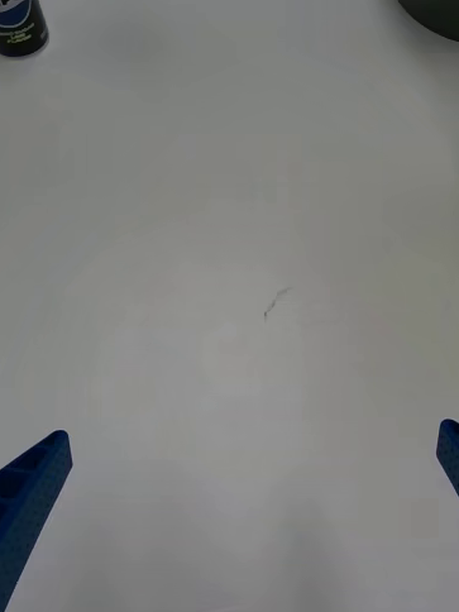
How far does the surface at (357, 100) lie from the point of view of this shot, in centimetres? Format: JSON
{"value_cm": 43.2}

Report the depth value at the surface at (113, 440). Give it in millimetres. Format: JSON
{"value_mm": 313}

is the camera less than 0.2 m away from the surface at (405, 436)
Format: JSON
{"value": false}

